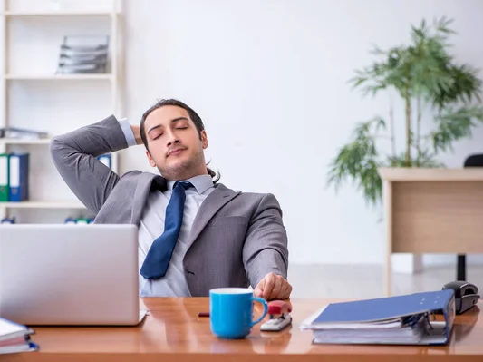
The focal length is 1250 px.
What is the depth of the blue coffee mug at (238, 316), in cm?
302.9
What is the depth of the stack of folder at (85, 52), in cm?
734.0
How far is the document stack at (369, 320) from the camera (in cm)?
297.1
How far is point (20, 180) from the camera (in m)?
7.401
